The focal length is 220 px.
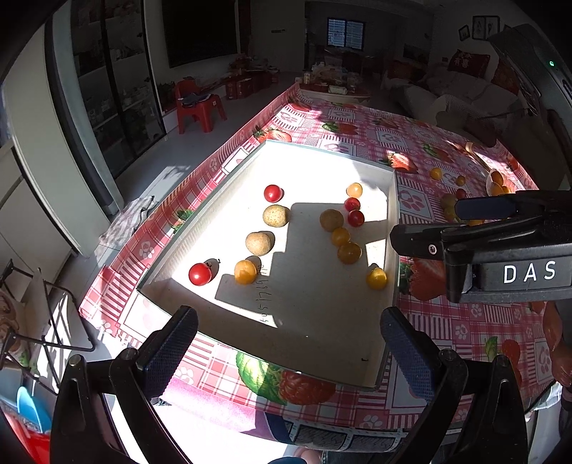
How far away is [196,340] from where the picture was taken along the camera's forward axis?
166 mm

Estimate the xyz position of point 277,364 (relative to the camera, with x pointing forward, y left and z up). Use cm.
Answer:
(13.2, 0.7, -8.1)

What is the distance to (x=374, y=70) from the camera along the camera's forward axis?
11.546ft

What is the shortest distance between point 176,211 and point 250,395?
0.20 m

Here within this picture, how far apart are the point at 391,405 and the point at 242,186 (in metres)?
0.30

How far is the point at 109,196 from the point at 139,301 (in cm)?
125.8

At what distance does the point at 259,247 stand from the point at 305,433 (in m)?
0.17

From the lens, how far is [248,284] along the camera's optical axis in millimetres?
193

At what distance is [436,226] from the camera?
0.09 metres

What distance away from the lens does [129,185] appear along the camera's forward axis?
1.25 meters

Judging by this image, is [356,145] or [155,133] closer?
[356,145]

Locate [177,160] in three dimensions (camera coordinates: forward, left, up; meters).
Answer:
(1.445, 0.849, 0.643)

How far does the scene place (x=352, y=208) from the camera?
0.835 ft

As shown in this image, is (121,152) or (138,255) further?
(121,152)

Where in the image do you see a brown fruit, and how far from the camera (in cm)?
[330, 219], 22.9 cm

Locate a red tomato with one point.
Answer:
(274, 192)

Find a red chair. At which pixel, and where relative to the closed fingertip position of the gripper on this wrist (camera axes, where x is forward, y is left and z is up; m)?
(199, 106), offset (1.445, 0.791, 1.260)

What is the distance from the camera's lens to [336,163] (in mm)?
308

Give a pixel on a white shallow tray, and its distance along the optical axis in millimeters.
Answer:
(395, 214), 230 millimeters

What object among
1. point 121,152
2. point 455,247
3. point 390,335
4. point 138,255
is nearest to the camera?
point 455,247

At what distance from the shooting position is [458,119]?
958mm

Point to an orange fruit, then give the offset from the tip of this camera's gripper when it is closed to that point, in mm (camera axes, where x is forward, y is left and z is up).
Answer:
(245, 271), offset (57, 37, 11)
